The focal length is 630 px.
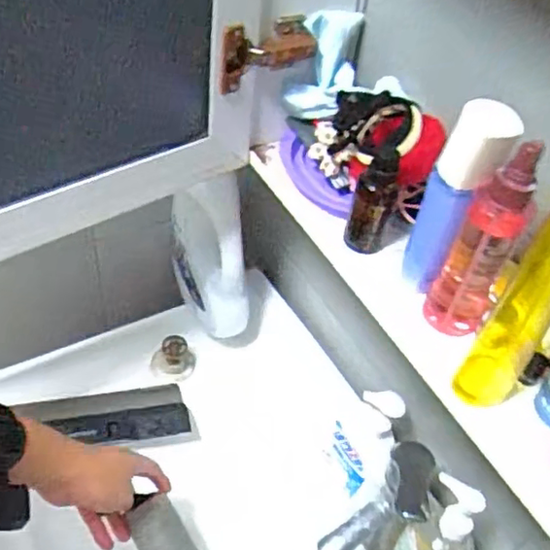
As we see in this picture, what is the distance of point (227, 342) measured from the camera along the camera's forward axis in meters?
0.921

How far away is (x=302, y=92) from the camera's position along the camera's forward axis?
60.9cm

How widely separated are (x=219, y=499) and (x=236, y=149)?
1.616 feet

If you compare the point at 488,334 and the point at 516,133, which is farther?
the point at 488,334

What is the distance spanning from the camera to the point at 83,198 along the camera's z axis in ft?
1.756

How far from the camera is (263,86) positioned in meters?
0.585

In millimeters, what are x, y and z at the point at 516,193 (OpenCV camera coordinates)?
(158, -53, 421)

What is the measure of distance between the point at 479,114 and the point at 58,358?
630 millimetres

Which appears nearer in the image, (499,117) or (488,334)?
(499,117)

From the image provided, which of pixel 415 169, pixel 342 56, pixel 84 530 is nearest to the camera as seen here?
pixel 415 169

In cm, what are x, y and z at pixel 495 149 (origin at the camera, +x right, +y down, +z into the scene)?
(14.2, -8.1, 41.5)

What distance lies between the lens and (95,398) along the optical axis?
32.30 inches

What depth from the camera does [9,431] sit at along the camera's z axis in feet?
1.687

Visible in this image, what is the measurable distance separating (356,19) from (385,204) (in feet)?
0.631

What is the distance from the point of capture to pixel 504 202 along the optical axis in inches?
16.92

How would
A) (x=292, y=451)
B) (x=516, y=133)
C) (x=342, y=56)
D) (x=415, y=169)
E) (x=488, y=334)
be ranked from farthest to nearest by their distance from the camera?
(x=292, y=451)
(x=342, y=56)
(x=415, y=169)
(x=488, y=334)
(x=516, y=133)

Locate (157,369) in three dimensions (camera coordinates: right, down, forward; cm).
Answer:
(-16.2, 13.1, 86.4)

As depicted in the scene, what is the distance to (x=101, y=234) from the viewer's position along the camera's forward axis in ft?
2.592

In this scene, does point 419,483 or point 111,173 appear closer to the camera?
point 111,173

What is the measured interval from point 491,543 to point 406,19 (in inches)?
20.76

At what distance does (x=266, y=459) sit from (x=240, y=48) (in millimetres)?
559

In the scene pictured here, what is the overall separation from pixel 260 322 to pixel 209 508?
10.54 inches

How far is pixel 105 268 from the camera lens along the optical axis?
32.68 inches
